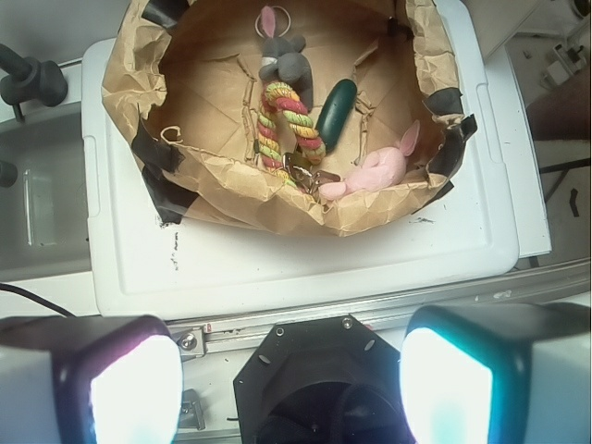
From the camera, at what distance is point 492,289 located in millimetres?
297

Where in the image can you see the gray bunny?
[286,56]

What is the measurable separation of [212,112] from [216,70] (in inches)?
1.75

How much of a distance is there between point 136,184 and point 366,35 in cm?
27.5

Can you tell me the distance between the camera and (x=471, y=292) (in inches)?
11.65

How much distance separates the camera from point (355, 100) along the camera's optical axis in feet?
0.964

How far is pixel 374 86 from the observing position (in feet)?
0.966

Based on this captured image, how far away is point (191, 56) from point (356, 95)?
169 millimetres

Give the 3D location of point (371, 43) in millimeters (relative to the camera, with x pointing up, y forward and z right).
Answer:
(183, 297, 90)

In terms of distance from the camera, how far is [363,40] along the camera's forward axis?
0.975 ft

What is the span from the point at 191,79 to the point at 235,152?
8.9 cm

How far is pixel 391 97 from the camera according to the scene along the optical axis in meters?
0.287

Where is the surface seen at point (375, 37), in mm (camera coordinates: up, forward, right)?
(190, 297, 95)

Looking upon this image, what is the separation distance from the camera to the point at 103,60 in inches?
12.11

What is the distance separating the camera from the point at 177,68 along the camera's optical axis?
298 millimetres
